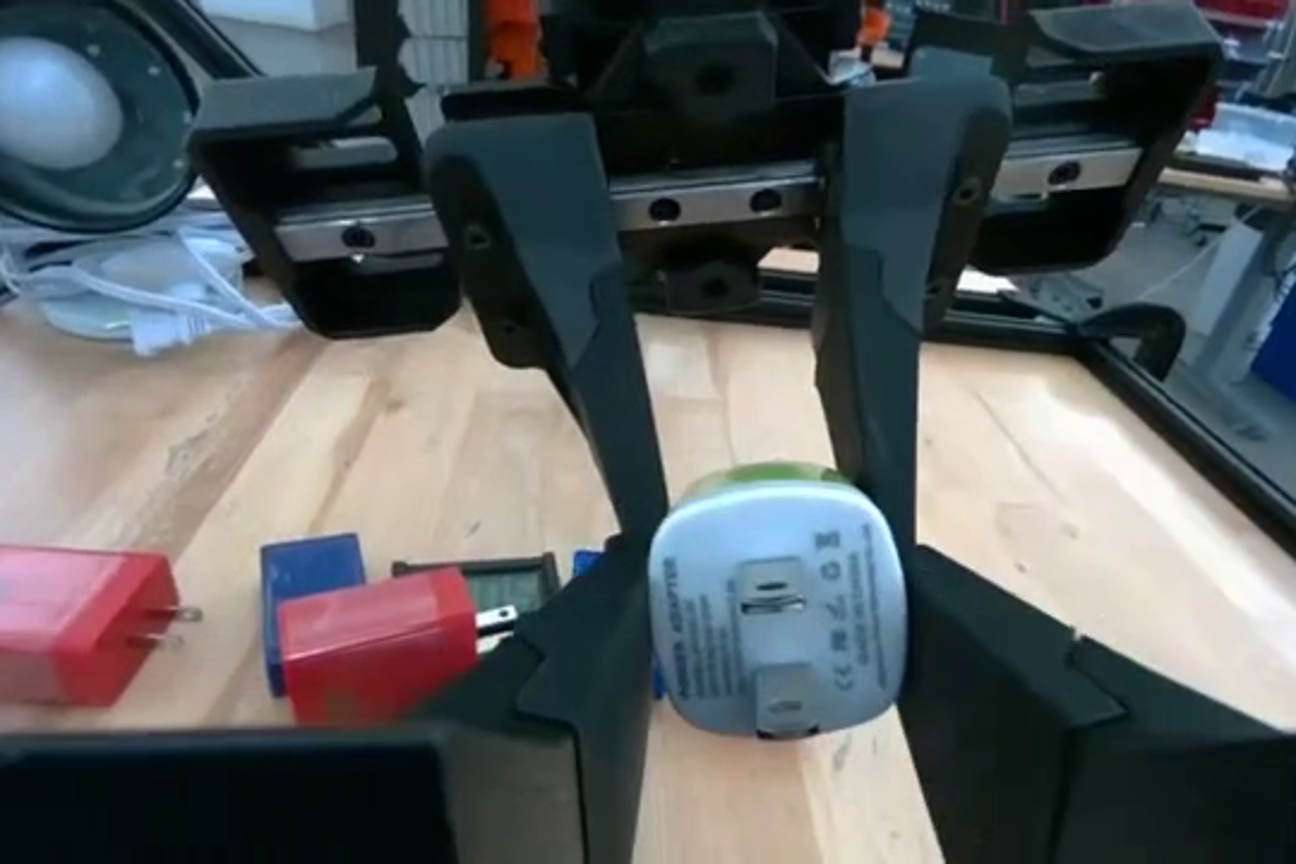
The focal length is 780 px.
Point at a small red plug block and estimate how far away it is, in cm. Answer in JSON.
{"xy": [44, 622], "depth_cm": 23.6}
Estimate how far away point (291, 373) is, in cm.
42.9
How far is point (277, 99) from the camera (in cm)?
13.5
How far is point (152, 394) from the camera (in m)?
0.395
